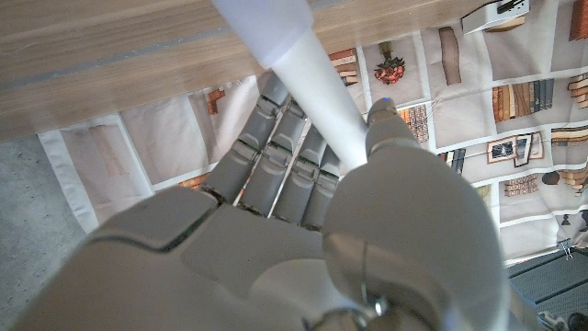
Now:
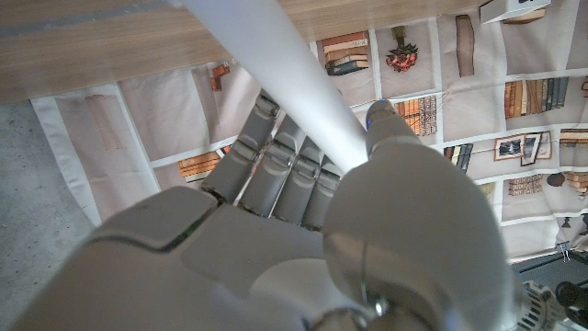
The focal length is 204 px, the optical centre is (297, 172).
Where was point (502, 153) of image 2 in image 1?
[494, 155]
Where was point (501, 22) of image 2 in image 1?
[483, 31]
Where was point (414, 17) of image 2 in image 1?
[399, 32]
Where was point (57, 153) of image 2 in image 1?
[63, 182]
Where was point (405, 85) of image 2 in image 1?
[395, 96]
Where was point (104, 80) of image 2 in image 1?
[106, 111]
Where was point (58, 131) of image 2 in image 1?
[63, 161]
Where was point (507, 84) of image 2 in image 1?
[494, 89]
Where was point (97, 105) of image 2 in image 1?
[100, 134]
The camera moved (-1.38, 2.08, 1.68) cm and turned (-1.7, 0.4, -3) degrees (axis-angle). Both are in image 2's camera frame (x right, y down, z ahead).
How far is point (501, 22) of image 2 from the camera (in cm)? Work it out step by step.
Same point in image 1: (483, 31)
Lens distortion: small, but non-square pixels can throw off triangulation
Depth by eye ≈ 60.7 cm
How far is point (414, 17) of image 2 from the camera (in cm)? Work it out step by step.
Same point in image 1: (399, 32)
Lens distortion: small, but non-square pixels can throw off triangulation
Depth by eye ≈ 54.7 cm
